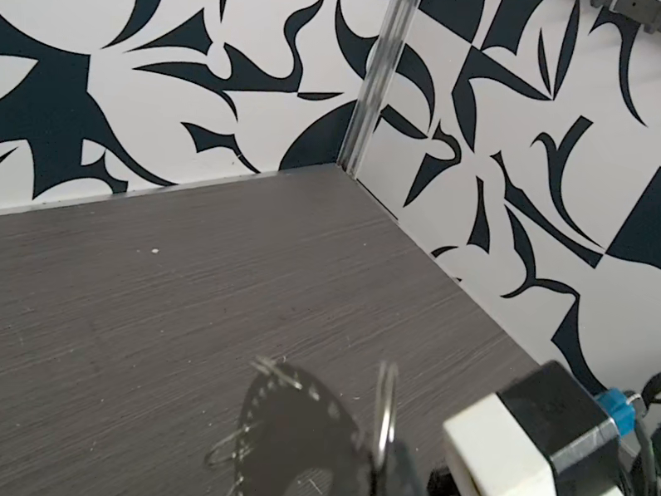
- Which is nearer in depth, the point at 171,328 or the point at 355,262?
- The point at 171,328
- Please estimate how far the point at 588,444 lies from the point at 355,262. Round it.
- 67cm
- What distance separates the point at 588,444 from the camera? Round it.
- 16cm
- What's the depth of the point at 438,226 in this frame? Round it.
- 96cm
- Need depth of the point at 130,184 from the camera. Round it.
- 82cm
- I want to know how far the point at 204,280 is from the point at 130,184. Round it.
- 21cm
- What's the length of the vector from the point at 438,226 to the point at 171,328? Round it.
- 49cm
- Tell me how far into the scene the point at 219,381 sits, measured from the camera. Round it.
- 61cm
